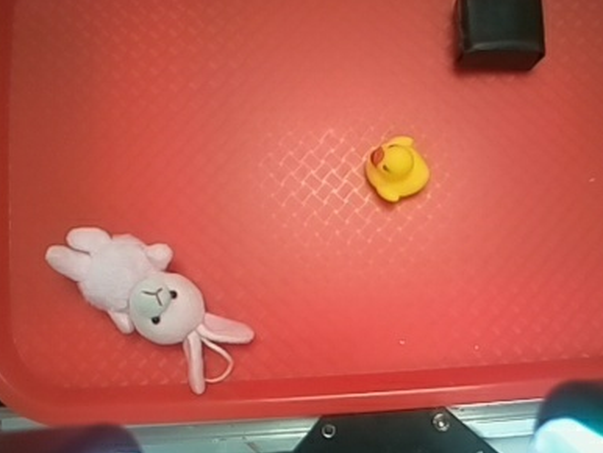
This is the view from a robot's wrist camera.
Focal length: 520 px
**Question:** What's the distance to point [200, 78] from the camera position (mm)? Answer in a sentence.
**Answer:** It's 305 mm away.

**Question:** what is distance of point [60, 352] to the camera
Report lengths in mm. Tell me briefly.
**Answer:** Depth: 290 mm.

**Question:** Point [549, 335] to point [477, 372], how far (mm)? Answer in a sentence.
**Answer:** I'd say 47 mm.

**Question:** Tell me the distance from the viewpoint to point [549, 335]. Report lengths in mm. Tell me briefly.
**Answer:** Looks like 270 mm.

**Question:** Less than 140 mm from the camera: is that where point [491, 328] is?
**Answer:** No.

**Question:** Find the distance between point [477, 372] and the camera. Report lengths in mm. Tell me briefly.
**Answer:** 266 mm, roughly.

